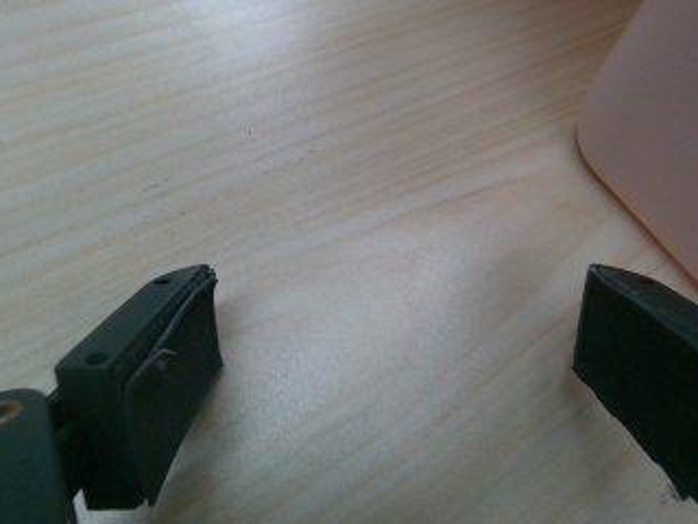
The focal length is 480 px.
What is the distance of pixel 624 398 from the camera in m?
0.080

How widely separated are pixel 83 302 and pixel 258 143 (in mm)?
59

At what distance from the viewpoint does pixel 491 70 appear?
148 millimetres

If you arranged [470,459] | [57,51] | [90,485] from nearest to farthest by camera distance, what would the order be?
[90,485]
[470,459]
[57,51]

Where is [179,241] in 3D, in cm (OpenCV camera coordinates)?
(-4.1, -0.5, 11.4)

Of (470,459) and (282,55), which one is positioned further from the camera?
(282,55)

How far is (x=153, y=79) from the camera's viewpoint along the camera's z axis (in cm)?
13.5

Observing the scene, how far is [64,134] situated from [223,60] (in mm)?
49

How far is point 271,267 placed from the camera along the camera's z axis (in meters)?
0.114

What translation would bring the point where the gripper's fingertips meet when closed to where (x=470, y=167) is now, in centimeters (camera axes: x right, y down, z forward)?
(2.4, -3.4, 1.8)

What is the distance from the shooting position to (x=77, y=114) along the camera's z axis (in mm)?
127

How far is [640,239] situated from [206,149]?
0.119 metres

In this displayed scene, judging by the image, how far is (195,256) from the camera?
0.113 m

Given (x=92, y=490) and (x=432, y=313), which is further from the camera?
(x=432, y=313)

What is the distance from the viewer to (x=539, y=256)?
12.1 centimetres

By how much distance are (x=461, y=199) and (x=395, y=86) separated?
4.2cm

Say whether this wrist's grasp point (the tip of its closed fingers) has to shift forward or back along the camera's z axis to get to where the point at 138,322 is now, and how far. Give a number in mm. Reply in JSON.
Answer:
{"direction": "back", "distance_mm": 45}

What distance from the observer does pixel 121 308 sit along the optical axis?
73mm

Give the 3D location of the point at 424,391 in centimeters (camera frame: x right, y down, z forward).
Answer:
(1.7, 2.9, 10.4)

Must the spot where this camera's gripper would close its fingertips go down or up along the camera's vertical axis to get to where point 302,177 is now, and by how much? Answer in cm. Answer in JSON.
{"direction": "up", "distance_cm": 3.0}

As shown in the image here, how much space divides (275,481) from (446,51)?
0.435 ft

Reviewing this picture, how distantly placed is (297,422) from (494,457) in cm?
4.2

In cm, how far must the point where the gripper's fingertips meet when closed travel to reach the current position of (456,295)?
1.6

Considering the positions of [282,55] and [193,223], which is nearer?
[193,223]

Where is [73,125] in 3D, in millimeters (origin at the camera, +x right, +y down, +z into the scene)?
(-73, -36, 126)

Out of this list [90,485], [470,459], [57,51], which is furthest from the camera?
[57,51]

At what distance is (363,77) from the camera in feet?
0.467
